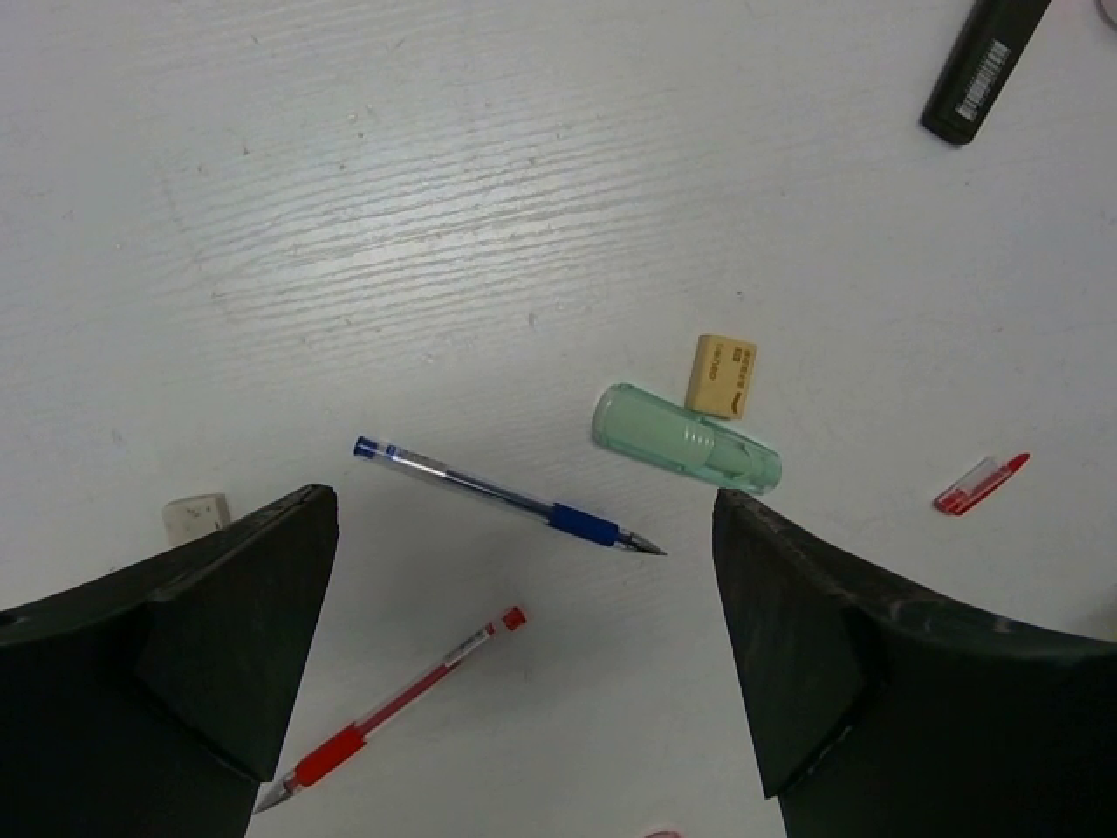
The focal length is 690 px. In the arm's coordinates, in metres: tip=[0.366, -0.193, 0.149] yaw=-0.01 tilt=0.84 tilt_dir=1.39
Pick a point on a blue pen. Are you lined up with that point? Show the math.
Blue pen: pixel (568, 519)
Going straight down, the gripper lands at: (473, 444)
Gap right in the picture ~ 0.039 m
Gap up in the picture ~ -0.031 m
Picture right, in the arm's axes = (cos(yaw), sin(yaw)) = (cos(-0.01), sin(-0.01)) = (1.000, -0.010)
Picture up, in the arm's axes = (-sin(yaw), cos(yaw)) = (0.010, 1.000)
Move = gap right * picture right + gap up * picture up = 0.039 * (1.000, -0.010) + (-0.031) * (0.010, 1.000) = (0.039, -0.031) m
Goal = tip + move = (0.366, -0.193) + (0.039, -0.031) = (0.405, -0.224) m
Length of the move = sqrt(0.039**2 + (-0.031)**2) = 0.050 m
Lined up (within 0.02 m)? 0.050 >= 0.02, so no
